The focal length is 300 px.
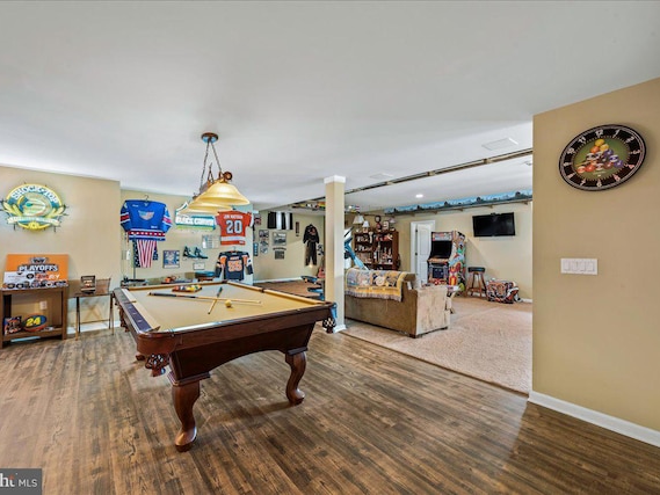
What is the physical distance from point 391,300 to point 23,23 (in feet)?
15.1

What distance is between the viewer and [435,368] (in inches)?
134

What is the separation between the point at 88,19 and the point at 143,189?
5.23m

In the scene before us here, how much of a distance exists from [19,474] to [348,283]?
4.32 m

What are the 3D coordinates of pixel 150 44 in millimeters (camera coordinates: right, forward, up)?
(-1029, 1756, 1163)

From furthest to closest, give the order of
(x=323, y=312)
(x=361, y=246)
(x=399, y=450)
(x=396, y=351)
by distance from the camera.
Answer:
(x=361, y=246), (x=396, y=351), (x=323, y=312), (x=399, y=450)

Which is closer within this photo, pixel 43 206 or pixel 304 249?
pixel 43 206

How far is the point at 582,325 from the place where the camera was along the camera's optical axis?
2.39 metres

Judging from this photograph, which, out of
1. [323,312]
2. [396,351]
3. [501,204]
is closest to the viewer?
[323,312]

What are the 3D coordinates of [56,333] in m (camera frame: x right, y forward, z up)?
(-3.92, 4.41, -1.23)

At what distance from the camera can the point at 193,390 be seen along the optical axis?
2.13m

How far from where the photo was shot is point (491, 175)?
5148 mm

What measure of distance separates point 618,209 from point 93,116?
4.32 m

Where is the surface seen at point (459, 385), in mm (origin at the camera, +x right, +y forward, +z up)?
(1278, 2979, -1355)

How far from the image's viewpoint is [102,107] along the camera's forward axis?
2.52 metres

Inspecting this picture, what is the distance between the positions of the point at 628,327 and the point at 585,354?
0.35 meters

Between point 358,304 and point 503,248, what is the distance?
4.71 m

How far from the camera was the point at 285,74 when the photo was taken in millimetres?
2083

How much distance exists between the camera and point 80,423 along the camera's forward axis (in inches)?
92.7

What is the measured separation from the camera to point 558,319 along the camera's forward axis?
251 centimetres

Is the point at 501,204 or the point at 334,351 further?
the point at 501,204

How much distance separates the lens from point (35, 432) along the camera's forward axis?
223 cm
